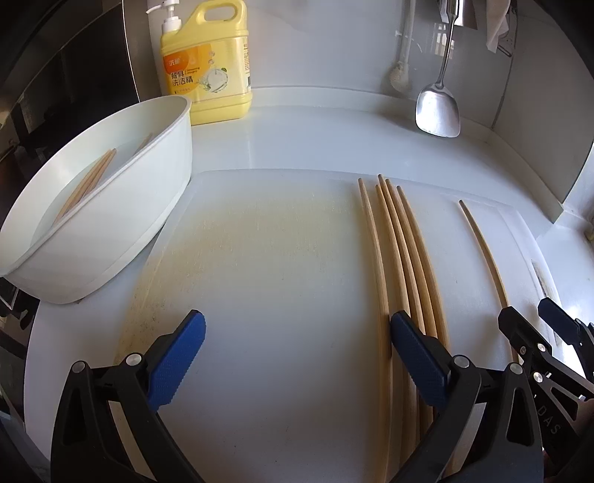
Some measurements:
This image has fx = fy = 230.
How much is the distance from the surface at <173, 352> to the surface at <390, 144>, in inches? 12.5 in
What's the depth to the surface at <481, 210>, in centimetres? 18.1 cm
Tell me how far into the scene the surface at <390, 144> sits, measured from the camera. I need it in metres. 0.268 m
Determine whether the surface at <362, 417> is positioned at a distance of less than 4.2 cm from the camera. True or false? False
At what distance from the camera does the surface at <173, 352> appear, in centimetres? 7.4 cm
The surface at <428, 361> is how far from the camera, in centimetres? 6.7 cm
